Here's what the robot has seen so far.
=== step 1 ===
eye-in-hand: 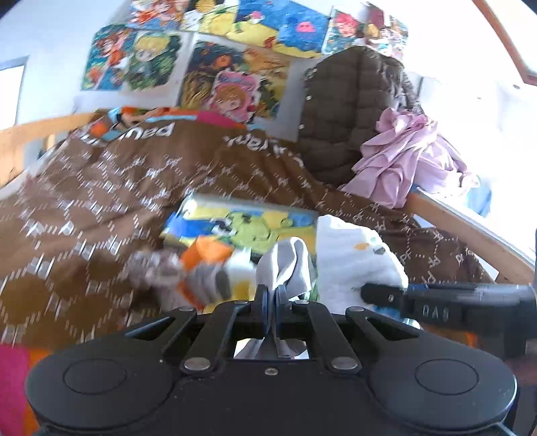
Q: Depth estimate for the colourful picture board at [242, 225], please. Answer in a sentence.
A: The depth of the colourful picture board at [242, 225] is 23.9 inches.
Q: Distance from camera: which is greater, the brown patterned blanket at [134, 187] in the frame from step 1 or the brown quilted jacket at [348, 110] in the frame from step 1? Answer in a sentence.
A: Looking at the brown patterned blanket at [134, 187] in the frame from step 1 and the brown quilted jacket at [348, 110] in the frame from step 1, the one further back is the brown quilted jacket.
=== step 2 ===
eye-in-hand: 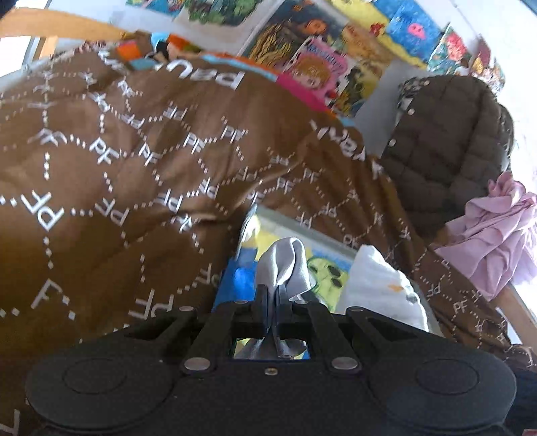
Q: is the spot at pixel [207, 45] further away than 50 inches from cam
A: no
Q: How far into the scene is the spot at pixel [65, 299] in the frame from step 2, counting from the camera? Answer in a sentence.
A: From where the picture was taken, the spot at pixel [65, 299] in the frame from step 2 is about 4.4 inches away.
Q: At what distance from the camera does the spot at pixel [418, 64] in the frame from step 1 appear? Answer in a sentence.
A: The spot at pixel [418, 64] in the frame from step 1 sits 50.6 inches from the camera.
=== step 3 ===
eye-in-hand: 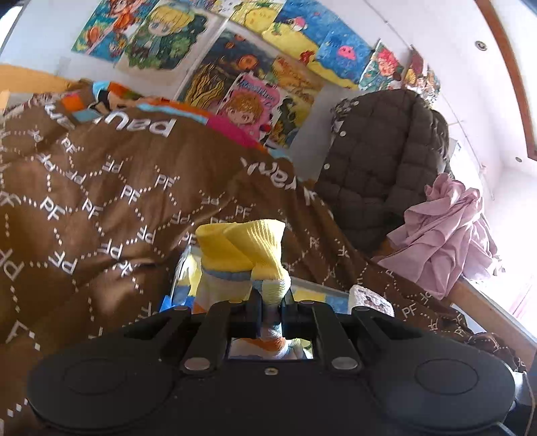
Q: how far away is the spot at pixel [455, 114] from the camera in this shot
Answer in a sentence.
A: The spot at pixel [455, 114] is at a depth of 53.8 inches.
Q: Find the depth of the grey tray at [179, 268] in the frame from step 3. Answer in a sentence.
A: The grey tray at [179, 268] in the frame from step 3 appears at a camera distance of 12.2 inches.
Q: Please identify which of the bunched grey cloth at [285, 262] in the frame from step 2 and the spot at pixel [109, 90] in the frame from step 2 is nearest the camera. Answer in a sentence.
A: In the depth comparison of the bunched grey cloth at [285, 262] in the frame from step 2 and the spot at pixel [109, 90] in the frame from step 2, the closer one is the bunched grey cloth at [285, 262] in the frame from step 2.
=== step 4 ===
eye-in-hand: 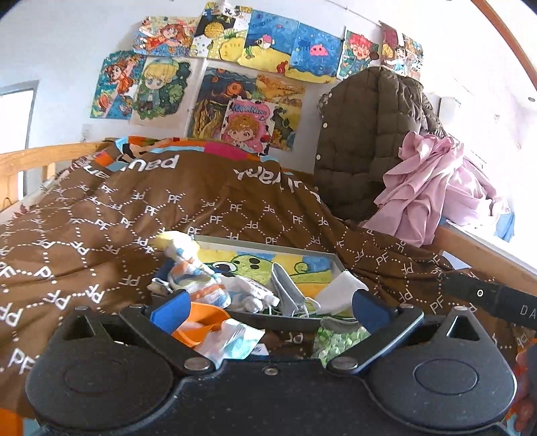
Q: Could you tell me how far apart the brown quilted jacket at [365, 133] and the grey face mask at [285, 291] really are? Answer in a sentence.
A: The Euclidean distance from the brown quilted jacket at [365, 133] to the grey face mask at [285, 291] measures 27.9 inches.
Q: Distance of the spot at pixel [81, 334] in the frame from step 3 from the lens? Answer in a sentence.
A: Along the camera's viewing axis, the spot at pixel [81, 334] in the frame from step 3 is 6.0 inches out.
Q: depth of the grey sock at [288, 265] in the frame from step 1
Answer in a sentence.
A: The distance from the camera to the grey sock at [288, 265] in the frame from step 1 is 5.9 inches.
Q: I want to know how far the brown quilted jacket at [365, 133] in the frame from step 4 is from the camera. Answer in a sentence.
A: Seen from the camera, the brown quilted jacket at [365, 133] in the frame from step 4 lies at a depth of 32.7 inches.
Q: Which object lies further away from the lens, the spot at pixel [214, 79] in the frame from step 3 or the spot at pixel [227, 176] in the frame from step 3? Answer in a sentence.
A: Checking the spot at pixel [214, 79] in the frame from step 3 against the spot at pixel [227, 176] in the frame from step 3, the farther from the camera turns out to be the spot at pixel [214, 79] in the frame from step 3.
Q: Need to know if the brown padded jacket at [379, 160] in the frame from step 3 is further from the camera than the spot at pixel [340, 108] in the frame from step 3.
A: no
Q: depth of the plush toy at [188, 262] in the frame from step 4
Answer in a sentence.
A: From the lens, the plush toy at [188, 262] in the frame from step 4 is about 13.9 inches away.
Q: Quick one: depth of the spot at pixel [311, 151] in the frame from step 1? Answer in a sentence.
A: In camera coordinates, the spot at pixel [311, 151] in the frame from step 1 has a depth of 38.9 inches.
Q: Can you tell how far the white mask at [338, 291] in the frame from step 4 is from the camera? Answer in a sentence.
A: The white mask at [338, 291] in the frame from step 4 lies at roughly 17.0 inches from the camera.
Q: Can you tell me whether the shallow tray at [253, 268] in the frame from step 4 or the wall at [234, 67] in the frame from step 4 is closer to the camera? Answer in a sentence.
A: Of the shallow tray at [253, 268] in the frame from step 4 and the wall at [234, 67] in the frame from step 4, the camera is closer to the shallow tray.
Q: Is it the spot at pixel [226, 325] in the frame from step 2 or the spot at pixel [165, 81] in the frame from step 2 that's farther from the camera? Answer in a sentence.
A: Between the spot at pixel [226, 325] in the frame from step 2 and the spot at pixel [165, 81] in the frame from step 2, the one lying at greater depth is the spot at pixel [165, 81] in the frame from step 2.
